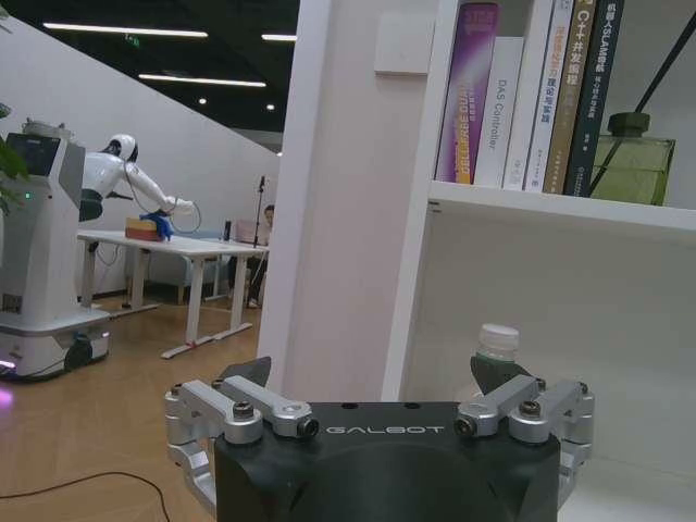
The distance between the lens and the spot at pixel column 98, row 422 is 191.8 cm.
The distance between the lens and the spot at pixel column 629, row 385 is 61.5 cm.
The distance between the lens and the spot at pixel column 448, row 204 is 48.1 cm.
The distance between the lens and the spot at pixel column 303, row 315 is 73.1 cm.
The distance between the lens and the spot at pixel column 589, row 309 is 62.0 cm.
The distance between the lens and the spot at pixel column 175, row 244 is 318.5 cm.
